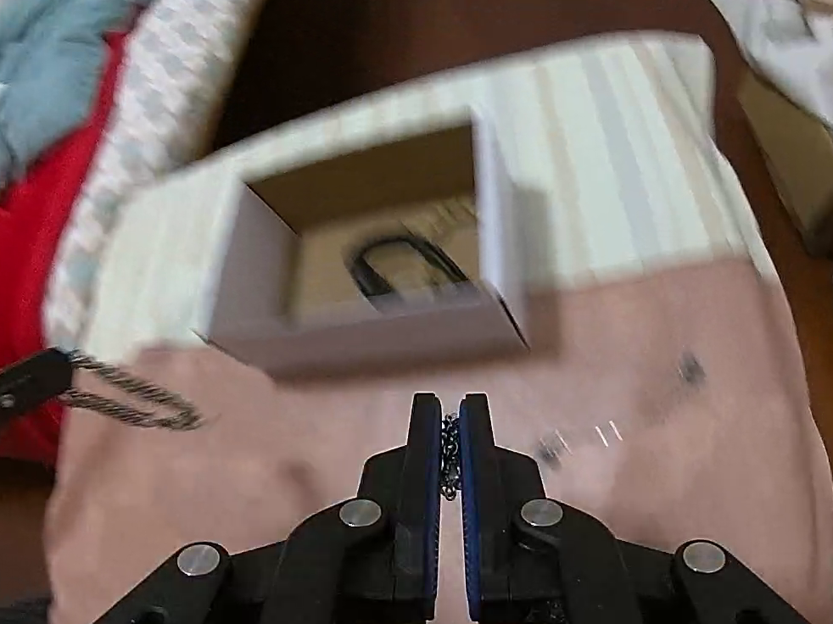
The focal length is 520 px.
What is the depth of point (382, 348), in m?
0.298
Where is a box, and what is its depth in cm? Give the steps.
Pixel: (416, 183)
Opposite edges: (347, 153), (372, 367)
Span in the image = √((372 - 347)² + (367 - 153)²) = 215 px
Physical span ≈ 13.9 cm
Distance from the camera = focal length × physical span / span in the image = 520 × 13.9 / 215 = 33.6 cm
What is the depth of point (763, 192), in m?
0.743
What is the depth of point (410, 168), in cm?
33.8
